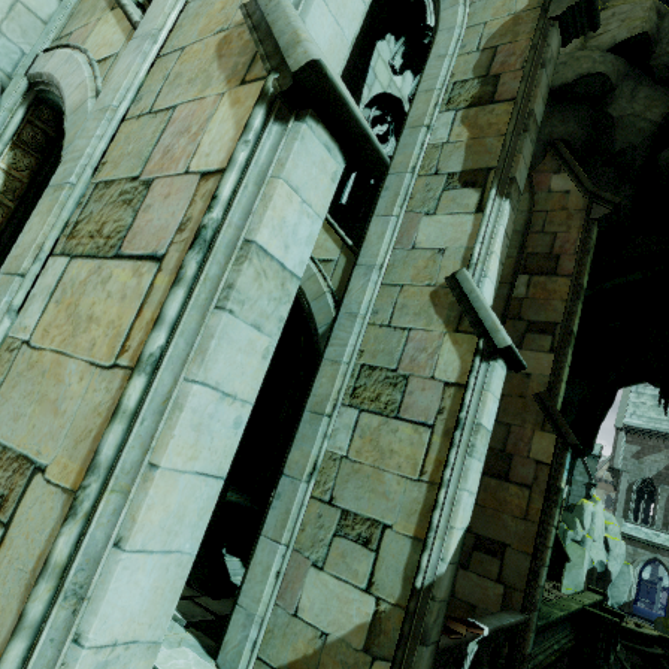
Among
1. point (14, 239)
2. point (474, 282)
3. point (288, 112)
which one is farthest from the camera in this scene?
point (14, 239)

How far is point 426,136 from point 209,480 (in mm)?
7236

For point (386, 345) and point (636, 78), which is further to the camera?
point (636, 78)

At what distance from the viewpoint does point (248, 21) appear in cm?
343

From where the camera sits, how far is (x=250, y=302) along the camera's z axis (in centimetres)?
272

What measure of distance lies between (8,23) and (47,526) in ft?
23.3

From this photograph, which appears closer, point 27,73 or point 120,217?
point 120,217

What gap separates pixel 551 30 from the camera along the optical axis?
7750mm

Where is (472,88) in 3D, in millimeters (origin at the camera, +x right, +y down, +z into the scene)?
(2381, -4193, 8049)

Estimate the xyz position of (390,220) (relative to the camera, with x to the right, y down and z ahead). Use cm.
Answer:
(94, -187, 779)

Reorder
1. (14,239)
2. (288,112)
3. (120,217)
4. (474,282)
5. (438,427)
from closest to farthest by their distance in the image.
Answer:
(288,112)
(120,217)
(438,427)
(474,282)
(14,239)

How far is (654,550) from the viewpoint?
131 feet

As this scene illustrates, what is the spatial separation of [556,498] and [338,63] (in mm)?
9873

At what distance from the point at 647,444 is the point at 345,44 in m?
51.5

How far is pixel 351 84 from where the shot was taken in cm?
1204

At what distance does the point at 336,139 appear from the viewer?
123 inches

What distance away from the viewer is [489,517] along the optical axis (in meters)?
10.7

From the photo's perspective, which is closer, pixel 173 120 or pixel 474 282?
pixel 173 120

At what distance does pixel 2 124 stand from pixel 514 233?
11433 millimetres

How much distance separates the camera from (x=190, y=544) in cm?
259

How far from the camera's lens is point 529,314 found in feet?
39.4

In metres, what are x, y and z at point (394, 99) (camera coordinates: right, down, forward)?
(1.78, -6.77, 13.72)

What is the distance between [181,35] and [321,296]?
4459mm
